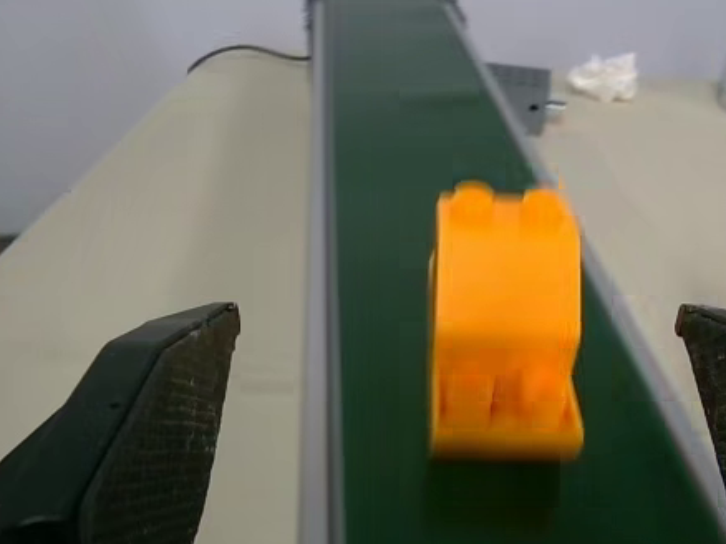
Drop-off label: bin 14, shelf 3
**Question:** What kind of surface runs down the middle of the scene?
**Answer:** A green conveyor belt

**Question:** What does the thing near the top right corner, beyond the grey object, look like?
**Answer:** Crumpled white paper or tissue

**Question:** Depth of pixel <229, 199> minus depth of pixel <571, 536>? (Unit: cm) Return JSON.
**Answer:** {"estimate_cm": 26.8}

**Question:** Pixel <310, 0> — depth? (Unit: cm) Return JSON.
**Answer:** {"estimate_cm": 48.3}

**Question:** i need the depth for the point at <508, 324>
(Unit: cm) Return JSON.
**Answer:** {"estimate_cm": 11.6}

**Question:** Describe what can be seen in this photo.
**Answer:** A bright orange toy-like block with rounded bumps on top sits on a long, dark green conveyor belt with grey edges. Black gripper fingers show at the left and right edges of the photo. Pale surfaces lie on both sides of the belt, with a dark cable, a grey object and something white and crumpled in the background.

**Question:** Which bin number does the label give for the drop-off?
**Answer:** The label gives bin 14.

